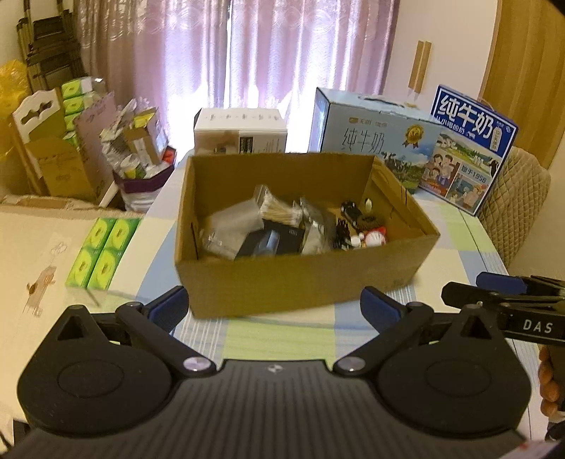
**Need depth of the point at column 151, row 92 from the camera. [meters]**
1.278

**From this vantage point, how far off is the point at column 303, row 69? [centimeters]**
122.9

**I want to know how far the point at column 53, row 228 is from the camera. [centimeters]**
75.5

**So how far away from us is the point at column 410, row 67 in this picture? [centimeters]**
85.9

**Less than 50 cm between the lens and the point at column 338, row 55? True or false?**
false

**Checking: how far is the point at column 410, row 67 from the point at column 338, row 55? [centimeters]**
41.6

